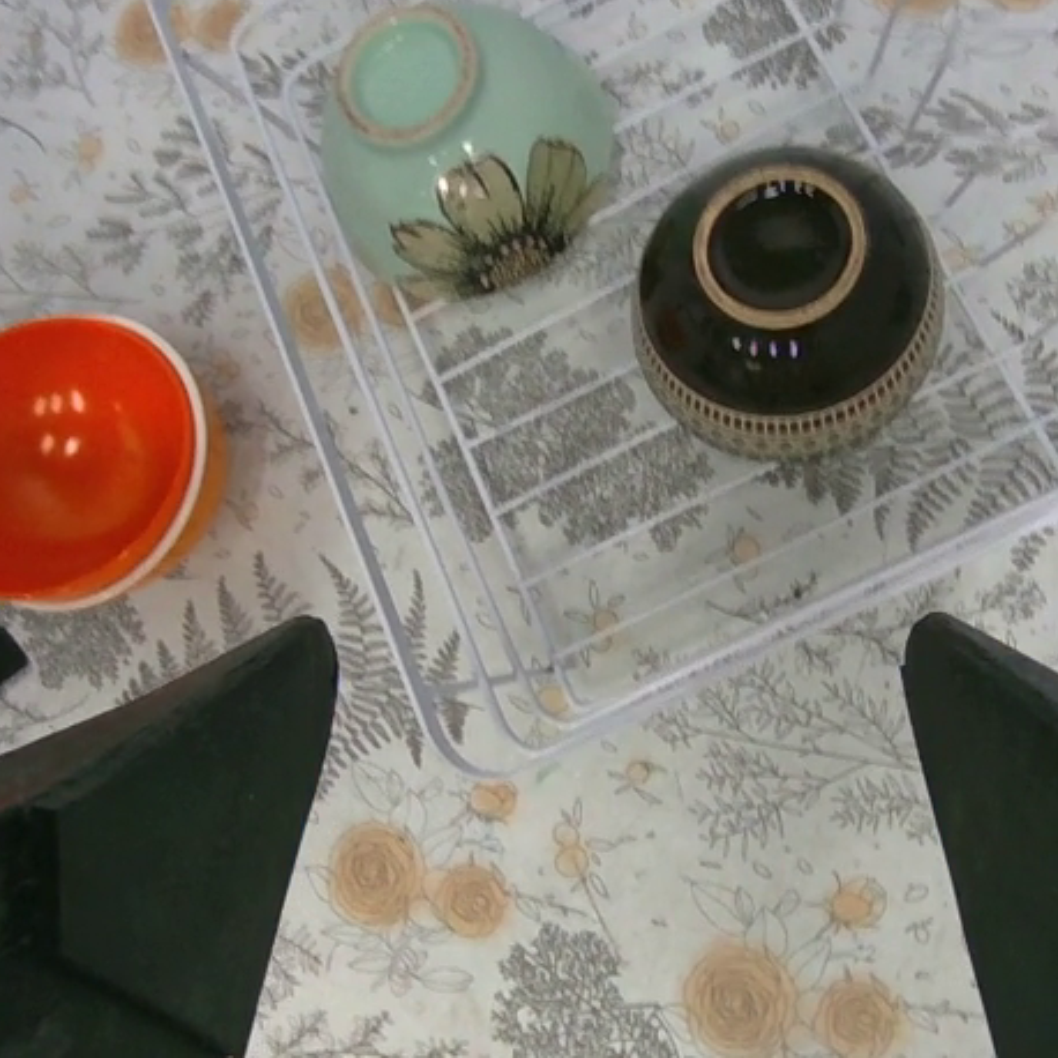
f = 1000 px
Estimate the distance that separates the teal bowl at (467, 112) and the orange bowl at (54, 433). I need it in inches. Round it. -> About 8 in
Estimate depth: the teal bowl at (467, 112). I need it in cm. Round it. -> About 35 cm
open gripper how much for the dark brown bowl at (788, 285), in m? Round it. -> About 0.10 m
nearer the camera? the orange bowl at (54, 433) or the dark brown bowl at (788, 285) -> The dark brown bowl
